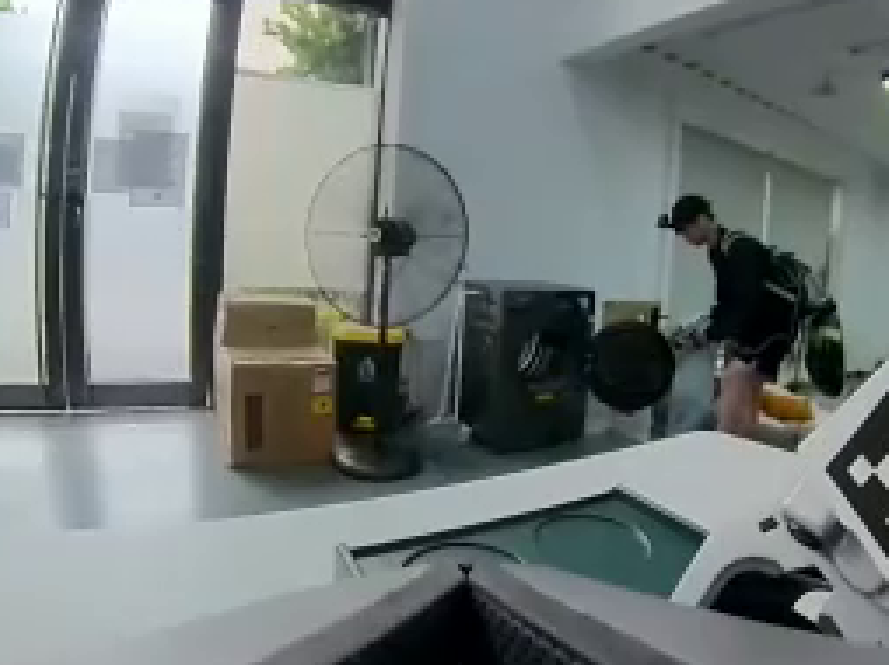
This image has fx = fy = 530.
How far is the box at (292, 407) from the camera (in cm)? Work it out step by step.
Actual size ~ 52.0 cm
Opposite edges: (218, 407), (334, 407)
Size in pixels = 334 - 218 = 116 px
Distance from the camera = focal length * actual size / size in pixels = 530 * 52.0 / 116 = 237.6 cm
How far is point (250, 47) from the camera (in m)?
2.78
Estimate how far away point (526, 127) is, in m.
3.41
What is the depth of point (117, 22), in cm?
239.2
